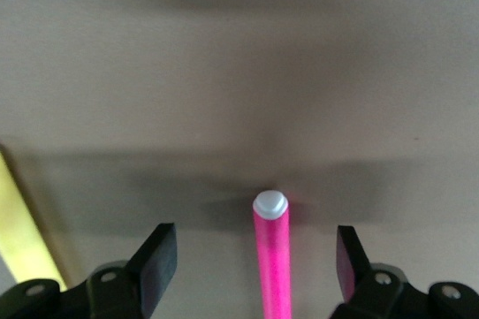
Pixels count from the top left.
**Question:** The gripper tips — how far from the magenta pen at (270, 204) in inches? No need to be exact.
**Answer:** 1 inch

